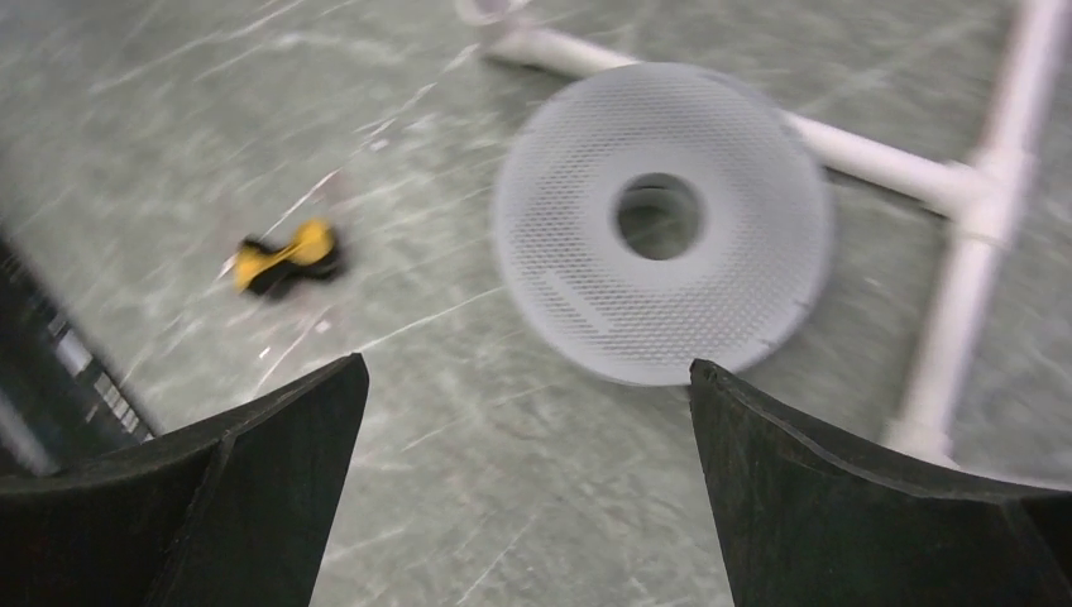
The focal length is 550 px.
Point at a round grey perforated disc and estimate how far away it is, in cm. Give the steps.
Pixel: (656, 132)
Endpoints: (500, 264), (825, 181)
Size in pixels = √((825 − 500)² + (264 − 181)²) = 335 px
Real size ≈ 19.8 cm
Distance = focal length × real size ÷ size in pixels = 550 × 19.8 ÷ 335 = 32.5 cm
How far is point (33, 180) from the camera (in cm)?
42.7
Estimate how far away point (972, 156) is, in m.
0.39
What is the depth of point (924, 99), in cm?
39.7
